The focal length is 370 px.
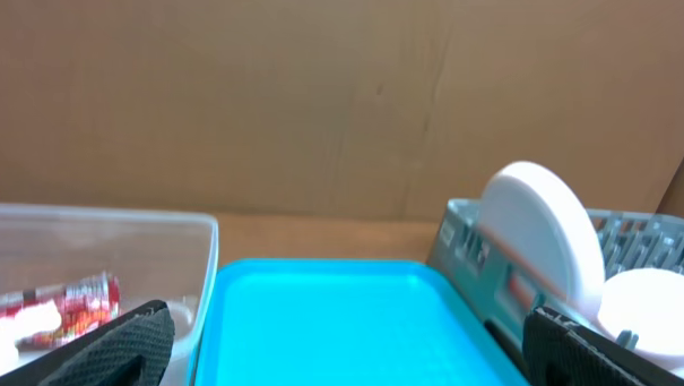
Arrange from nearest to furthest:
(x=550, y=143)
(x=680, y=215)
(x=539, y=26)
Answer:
(x=539, y=26) → (x=550, y=143) → (x=680, y=215)

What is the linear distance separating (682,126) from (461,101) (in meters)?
0.529

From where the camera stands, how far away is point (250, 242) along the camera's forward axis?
1.810 ft

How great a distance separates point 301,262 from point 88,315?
237mm

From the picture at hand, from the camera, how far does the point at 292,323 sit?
1.317ft

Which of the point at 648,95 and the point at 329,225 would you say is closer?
the point at 329,225

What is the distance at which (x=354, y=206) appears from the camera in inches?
26.66

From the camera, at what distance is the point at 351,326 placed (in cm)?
41.0

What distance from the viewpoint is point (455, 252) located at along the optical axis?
1.683 feet

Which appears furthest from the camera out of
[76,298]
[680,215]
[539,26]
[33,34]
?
[680,215]

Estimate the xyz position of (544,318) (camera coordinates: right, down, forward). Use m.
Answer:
(0.048, 0.030, 0.086)

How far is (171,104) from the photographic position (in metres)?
0.551

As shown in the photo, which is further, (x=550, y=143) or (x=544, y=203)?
(x=550, y=143)

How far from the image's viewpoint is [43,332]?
29.9 cm

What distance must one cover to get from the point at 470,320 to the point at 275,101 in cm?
41.6

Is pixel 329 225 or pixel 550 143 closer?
pixel 329 225

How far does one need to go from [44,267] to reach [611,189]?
0.984m

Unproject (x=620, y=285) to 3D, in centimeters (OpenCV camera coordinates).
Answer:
(30.3, 10.1, 38.9)

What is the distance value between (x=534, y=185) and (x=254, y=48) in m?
0.418

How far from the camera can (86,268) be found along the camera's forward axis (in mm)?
375

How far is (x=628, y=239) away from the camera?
620 millimetres

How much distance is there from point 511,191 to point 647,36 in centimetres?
54.0

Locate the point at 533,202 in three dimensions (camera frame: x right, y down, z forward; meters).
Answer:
(0.189, 0.009, 0.358)
